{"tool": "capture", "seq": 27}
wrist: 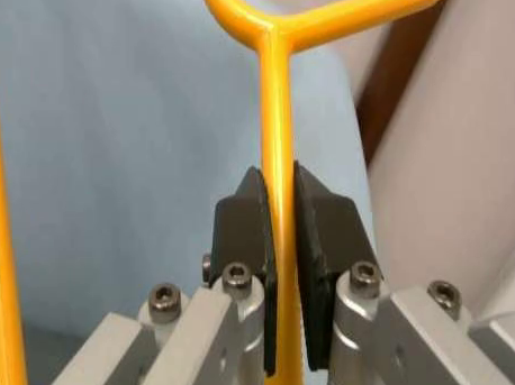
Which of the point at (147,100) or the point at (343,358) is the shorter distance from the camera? The point at (343,358).
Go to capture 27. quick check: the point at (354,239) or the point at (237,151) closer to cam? The point at (354,239).
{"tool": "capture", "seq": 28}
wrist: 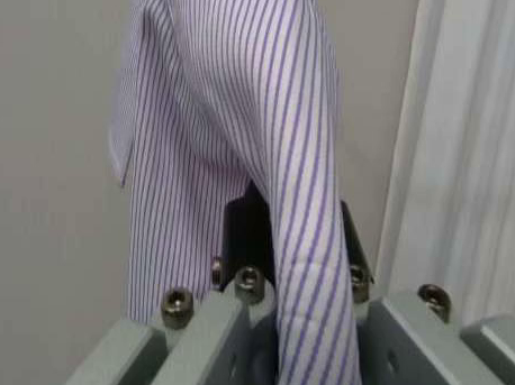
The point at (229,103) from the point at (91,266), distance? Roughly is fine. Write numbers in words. Fifty centimetres.
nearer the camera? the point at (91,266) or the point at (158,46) The point at (158,46).
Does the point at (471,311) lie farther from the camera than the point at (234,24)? Yes.
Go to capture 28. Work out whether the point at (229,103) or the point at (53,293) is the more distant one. The point at (53,293).
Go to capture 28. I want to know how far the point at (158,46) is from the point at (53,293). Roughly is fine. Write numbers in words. Forty-nine centimetres.
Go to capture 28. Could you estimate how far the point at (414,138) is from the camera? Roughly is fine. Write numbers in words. Sixty-eight centimetres.
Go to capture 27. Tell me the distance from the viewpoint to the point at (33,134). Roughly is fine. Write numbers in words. Thirty-eight centimetres.
